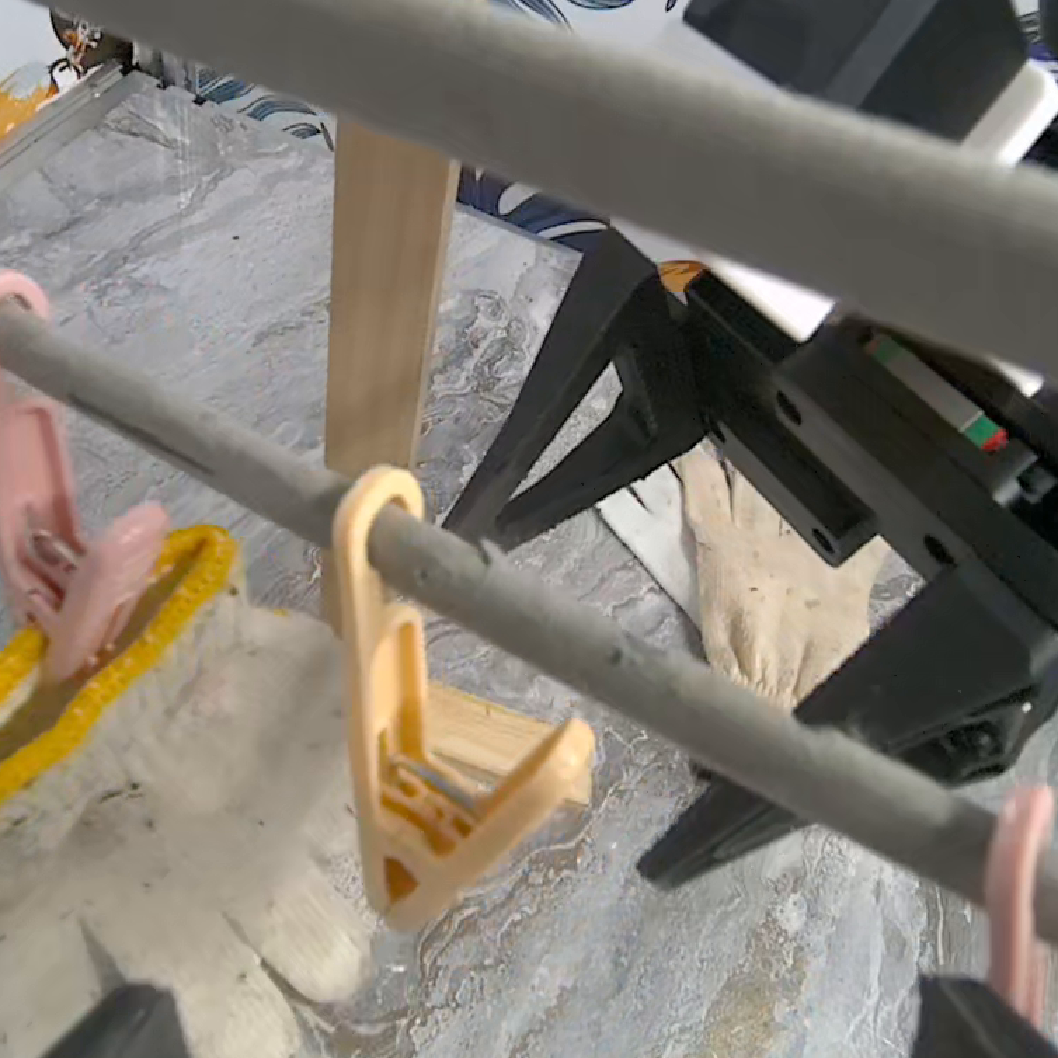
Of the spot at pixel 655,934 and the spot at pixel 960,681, the spot at pixel 960,681 is higher.
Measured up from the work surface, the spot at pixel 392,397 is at 7.6 inches.
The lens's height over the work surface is 15.0 inches.
